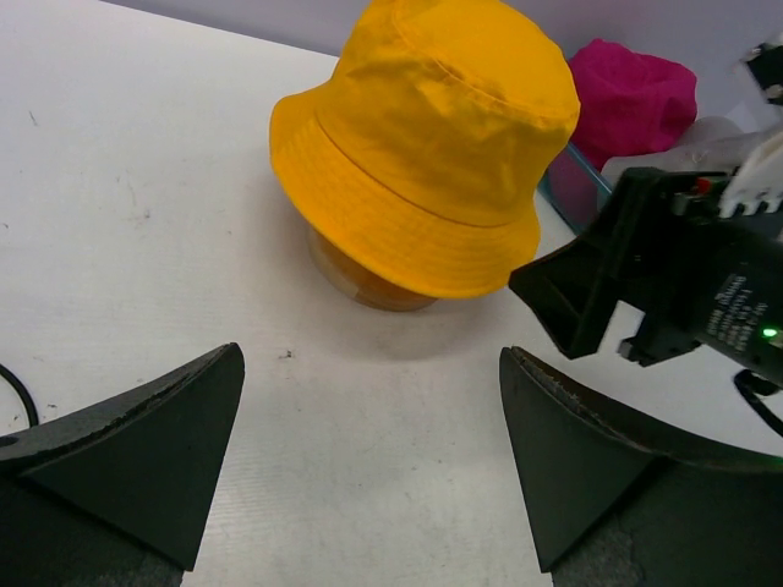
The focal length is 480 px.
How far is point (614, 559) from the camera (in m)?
0.075
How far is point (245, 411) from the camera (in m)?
0.349
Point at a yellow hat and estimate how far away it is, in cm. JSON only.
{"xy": [414, 158], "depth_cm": 29.7}
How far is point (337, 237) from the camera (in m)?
0.307
